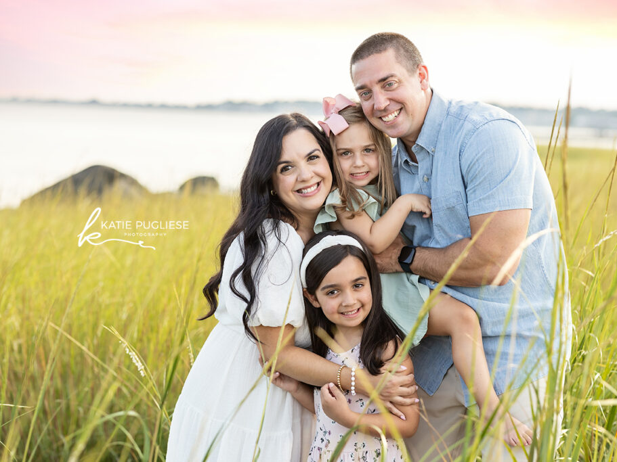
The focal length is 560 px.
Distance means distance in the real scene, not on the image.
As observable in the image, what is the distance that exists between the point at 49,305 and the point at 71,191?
19.8ft

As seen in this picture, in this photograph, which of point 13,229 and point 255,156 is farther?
point 13,229

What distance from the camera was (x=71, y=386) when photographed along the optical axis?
3590 millimetres

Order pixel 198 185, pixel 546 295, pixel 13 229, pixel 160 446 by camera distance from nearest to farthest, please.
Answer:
pixel 546 295 < pixel 160 446 < pixel 13 229 < pixel 198 185

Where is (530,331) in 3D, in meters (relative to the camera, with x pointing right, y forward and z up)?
(1.03, 2.59, -0.46)

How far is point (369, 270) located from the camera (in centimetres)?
251

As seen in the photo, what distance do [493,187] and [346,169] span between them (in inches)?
29.9

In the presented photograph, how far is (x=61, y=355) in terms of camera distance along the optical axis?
375 centimetres

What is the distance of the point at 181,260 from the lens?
4.82m

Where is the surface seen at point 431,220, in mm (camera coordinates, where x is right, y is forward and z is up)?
(601, 2742, 53)

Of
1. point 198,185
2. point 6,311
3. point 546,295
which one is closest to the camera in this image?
point 546,295

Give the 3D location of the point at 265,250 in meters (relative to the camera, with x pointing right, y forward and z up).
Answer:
(-0.18, 2.38, -0.08)

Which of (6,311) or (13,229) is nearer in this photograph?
(6,311)

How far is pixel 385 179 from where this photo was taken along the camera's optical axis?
2.86 meters

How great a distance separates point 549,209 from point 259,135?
140 centimetres

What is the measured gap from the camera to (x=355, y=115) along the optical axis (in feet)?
9.58

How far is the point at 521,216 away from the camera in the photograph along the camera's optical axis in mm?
2399

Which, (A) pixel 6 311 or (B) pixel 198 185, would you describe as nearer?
(A) pixel 6 311

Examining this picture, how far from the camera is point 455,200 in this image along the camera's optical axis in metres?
2.55

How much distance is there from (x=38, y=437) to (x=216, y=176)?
290 inches

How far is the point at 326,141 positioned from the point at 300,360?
1.10 meters

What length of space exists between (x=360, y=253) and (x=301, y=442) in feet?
3.09

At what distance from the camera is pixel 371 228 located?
2667 millimetres
